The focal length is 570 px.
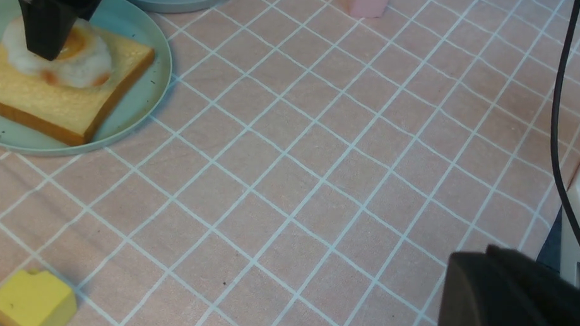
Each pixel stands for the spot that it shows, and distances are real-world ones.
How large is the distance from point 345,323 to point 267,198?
0.124 m

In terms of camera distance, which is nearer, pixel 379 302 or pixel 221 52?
pixel 379 302

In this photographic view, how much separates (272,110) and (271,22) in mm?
138

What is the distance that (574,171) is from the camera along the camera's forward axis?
0.581m

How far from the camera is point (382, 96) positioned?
61.5cm

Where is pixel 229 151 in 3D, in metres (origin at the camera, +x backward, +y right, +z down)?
(-0.518, -0.055, -0.011)

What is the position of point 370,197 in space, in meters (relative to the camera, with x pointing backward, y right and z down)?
(-0.524, 0.073, 0.031)

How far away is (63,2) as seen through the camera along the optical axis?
0.397 metres

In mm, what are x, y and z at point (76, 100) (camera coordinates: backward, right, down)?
(-475, -181, -53)

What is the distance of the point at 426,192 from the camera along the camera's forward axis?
0.544 m

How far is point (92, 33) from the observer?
47.1 centimetres

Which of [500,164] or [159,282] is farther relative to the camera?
[500,164]

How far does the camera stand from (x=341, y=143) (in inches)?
21.94

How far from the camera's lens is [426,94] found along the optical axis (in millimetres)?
628

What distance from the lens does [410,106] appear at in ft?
2.006

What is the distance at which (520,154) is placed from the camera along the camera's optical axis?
60.1 centimetres

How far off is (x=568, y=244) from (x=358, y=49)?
293 millimetres

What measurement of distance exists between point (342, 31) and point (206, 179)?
276 mm

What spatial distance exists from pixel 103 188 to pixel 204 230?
0.089 meters

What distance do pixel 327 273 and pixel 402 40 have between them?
1.076ft

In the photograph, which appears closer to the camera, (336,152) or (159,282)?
(159,282)
